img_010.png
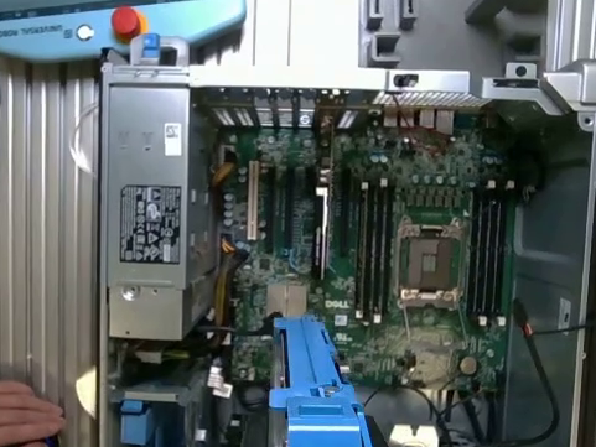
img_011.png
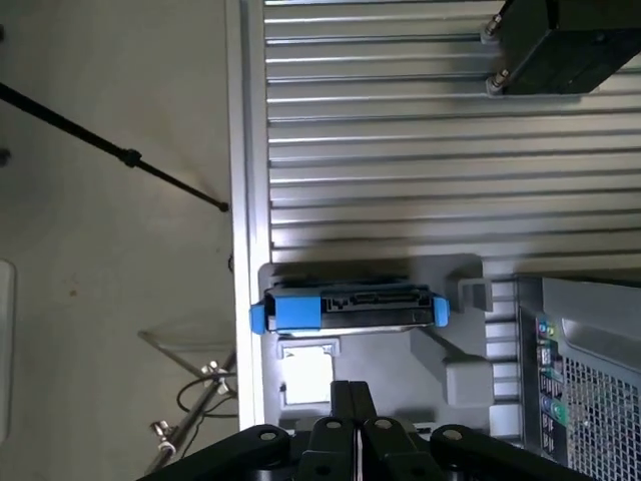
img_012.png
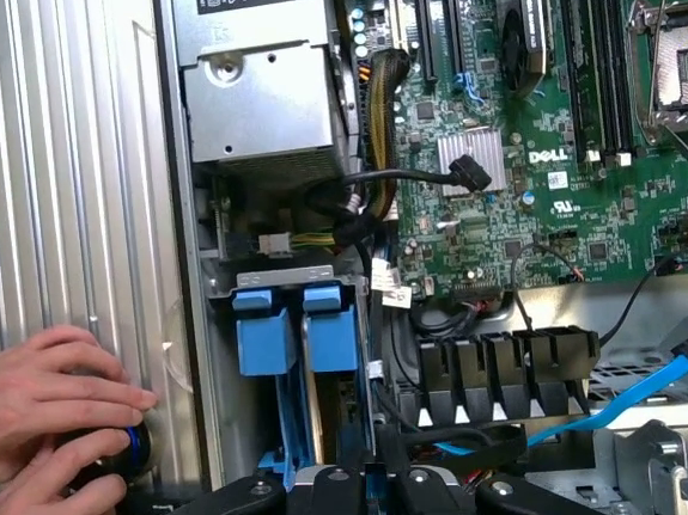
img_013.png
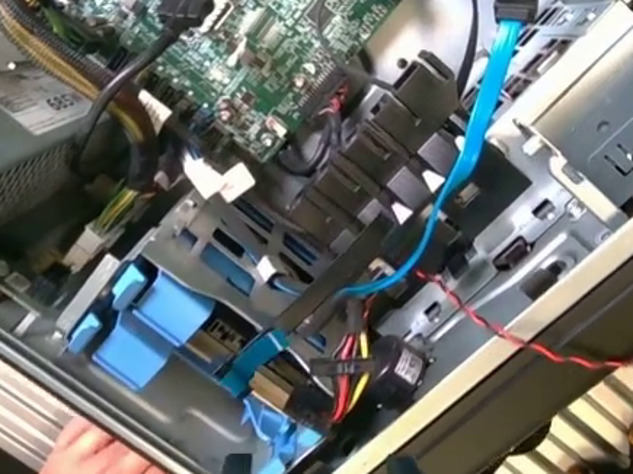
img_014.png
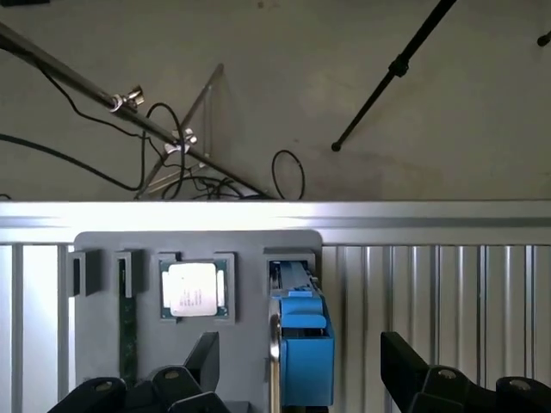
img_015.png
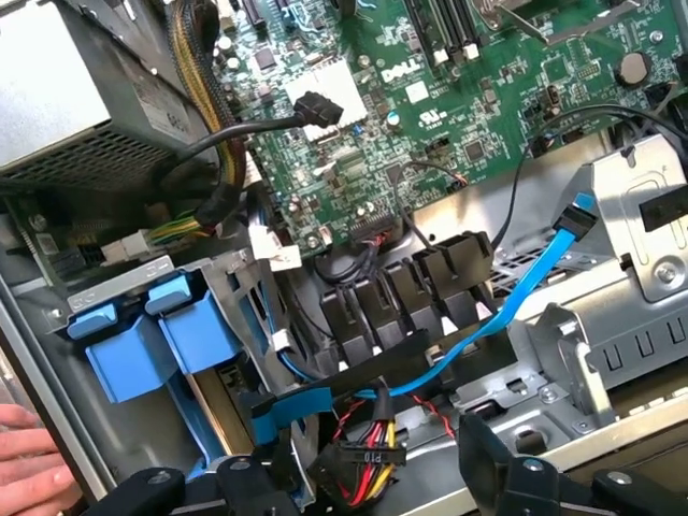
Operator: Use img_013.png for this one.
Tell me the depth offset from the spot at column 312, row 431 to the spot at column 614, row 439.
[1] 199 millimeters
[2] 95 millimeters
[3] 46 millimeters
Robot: [1]
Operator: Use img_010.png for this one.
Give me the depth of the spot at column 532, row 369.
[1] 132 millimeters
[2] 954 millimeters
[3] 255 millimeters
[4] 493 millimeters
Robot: [4]
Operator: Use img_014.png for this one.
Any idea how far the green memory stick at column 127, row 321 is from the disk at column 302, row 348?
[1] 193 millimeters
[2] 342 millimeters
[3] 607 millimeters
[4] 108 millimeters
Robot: [1]
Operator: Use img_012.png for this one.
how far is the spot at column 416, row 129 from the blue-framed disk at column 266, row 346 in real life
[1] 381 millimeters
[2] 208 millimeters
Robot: [2]
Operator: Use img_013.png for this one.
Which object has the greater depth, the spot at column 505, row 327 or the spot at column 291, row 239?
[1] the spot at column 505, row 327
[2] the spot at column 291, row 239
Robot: [2]
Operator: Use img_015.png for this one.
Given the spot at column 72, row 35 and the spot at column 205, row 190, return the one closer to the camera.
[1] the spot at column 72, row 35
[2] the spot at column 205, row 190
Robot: [1]
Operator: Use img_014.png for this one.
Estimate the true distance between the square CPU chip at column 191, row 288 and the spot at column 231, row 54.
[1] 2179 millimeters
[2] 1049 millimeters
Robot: [2]
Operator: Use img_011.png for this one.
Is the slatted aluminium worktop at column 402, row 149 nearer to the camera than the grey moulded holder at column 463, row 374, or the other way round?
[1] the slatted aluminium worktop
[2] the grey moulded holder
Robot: [2]
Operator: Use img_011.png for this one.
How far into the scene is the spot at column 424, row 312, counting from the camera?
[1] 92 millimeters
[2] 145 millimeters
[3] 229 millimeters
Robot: [3]
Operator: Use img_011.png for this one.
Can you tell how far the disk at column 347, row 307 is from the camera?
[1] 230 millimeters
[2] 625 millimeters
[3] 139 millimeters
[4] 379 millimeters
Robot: [1]
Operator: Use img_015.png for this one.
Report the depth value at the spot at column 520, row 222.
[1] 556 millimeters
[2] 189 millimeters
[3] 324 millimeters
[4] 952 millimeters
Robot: [3]
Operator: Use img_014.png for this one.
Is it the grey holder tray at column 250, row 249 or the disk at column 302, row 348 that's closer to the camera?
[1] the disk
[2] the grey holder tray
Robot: [1]
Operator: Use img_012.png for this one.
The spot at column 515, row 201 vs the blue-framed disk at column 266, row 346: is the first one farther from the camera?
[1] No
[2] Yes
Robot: [2]
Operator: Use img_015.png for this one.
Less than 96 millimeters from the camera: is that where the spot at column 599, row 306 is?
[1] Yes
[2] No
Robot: [2]
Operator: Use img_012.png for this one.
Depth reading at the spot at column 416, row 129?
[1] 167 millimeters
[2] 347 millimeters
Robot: [2]
